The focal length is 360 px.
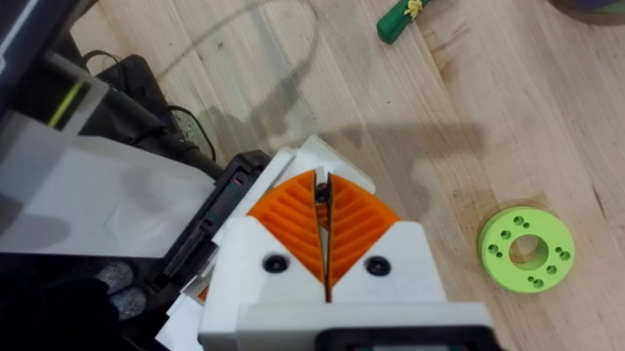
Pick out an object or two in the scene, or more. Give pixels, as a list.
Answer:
- small dark screw (320,195)

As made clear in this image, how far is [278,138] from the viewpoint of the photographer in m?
0.406

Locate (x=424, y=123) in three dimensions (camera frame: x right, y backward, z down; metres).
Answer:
(0.114, -0.378, -0.050)

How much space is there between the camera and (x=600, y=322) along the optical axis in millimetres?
375

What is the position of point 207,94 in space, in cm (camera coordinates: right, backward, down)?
(-12.6, -41.2, -8.8)

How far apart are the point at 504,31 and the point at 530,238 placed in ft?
0.706

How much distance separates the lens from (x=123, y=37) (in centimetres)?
41.7

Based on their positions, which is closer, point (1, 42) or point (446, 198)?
point (1, 42)

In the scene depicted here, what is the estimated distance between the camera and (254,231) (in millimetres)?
103

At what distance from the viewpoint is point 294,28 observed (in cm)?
38.6

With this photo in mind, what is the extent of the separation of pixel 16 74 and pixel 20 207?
0.051 m

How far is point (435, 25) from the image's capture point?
365 millimetres

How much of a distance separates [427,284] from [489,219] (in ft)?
1.093

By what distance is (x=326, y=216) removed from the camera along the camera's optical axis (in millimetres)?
139

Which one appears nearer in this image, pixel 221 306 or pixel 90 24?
pixel 221 306

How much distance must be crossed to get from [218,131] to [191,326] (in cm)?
25.2

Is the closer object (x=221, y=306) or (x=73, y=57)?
(x=221, y=306)

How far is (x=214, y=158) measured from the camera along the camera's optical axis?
42.2 centimetres
